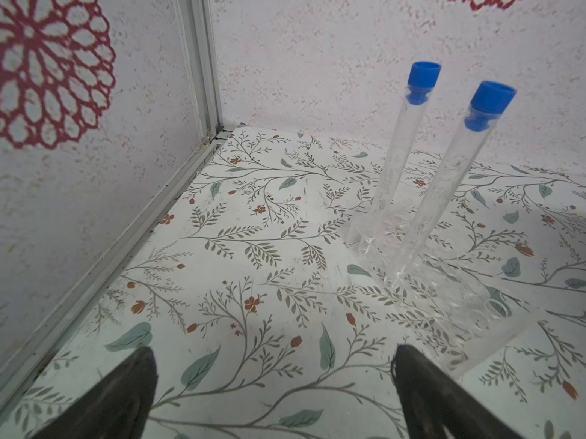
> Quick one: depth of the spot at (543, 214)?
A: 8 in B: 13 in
B
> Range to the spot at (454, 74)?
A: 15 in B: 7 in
A
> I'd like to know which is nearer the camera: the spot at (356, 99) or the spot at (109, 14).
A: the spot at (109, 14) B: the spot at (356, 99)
A
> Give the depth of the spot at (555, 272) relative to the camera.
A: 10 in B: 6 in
A
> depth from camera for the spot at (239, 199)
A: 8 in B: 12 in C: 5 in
B
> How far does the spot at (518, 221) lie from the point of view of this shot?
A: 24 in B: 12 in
B
